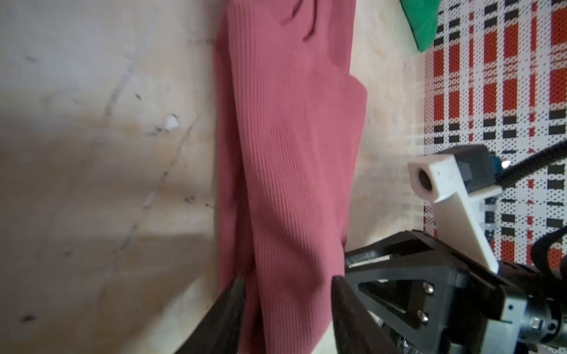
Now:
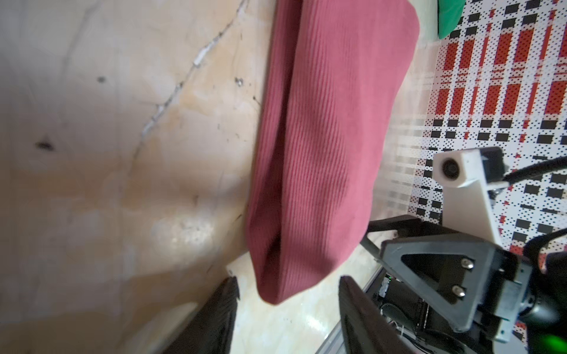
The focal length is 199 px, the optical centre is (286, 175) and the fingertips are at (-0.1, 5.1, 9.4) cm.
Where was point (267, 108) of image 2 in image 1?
[219, 209]
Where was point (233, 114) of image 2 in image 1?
[187, 225]
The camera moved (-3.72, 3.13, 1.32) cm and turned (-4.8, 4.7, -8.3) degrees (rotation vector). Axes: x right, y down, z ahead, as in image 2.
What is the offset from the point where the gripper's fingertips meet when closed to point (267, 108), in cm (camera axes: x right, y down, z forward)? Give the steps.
Same point in image 1: (219, 209)
Lens distortion: small, but non-square pixels can throw off triangulation
Depth by eye ≈ 9.1 cm
Right of the camera ≈ -0.9 cm
Down from the camera ≈ -2.9 cm
From the fingertips = (right, down, depth) − fingertips = (-0.9, -2.9, 9.1) − (-0.1, 5.1, 9.4) = (-0.8, -8.0, -0.3) cm
Would the fingertips close on that exact spot? no
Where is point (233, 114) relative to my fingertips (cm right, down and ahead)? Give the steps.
Same point in image 1: (187, 225)
Lens distortion: small, but non-square pixels can throw off triangulation
Depth by eye ≈ 8.2 cm
Right of the camera ≈ -2.2 cm
Down from the camera ≈ -2.3 cm
From the fingertips = (right, down, depth) − fingertips = (-2.2, -2.3, 8.2) − (-0.1, 5.1, 9.4) = (-2.1, -7.4, -1.2) cm
Would the fingertips close on that exact spot? no
